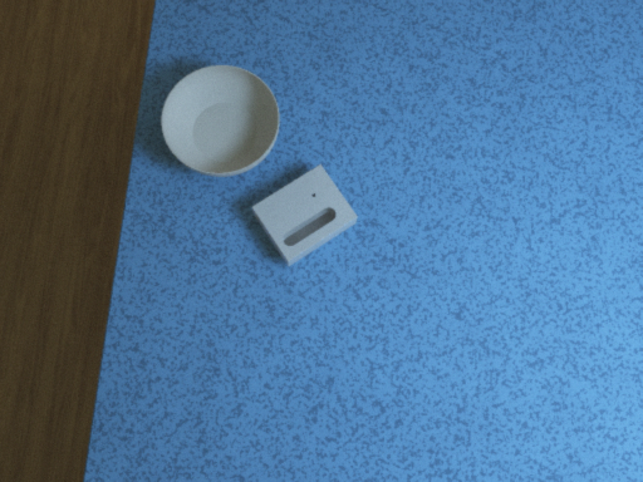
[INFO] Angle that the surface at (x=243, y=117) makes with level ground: 1 degree
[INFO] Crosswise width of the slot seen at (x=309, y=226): 0.6 inches
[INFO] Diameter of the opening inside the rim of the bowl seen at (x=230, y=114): 4.6 inches
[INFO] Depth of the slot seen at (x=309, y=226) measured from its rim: 0.8 inches
